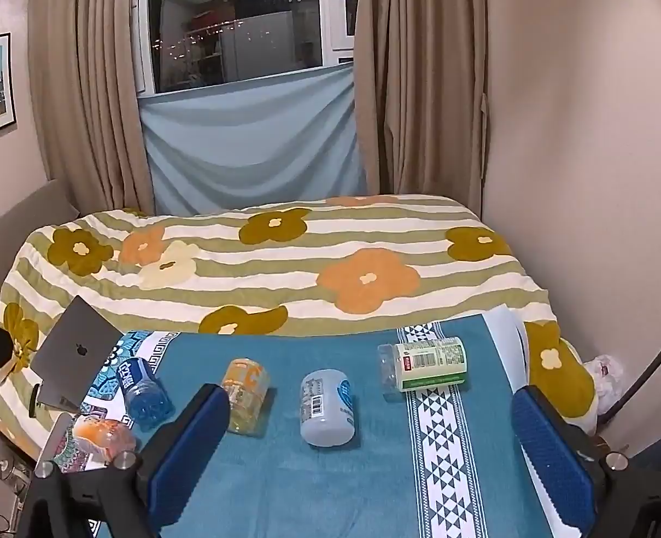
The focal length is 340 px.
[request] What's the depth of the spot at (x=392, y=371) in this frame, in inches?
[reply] 15.5 inches
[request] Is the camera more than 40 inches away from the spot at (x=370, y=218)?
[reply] yes
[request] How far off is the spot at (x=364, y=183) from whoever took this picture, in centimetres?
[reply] 164.6 centimetres
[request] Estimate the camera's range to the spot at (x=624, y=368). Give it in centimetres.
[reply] 56.8 centimetres
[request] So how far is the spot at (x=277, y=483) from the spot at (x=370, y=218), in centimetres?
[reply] 99.7 centimetres
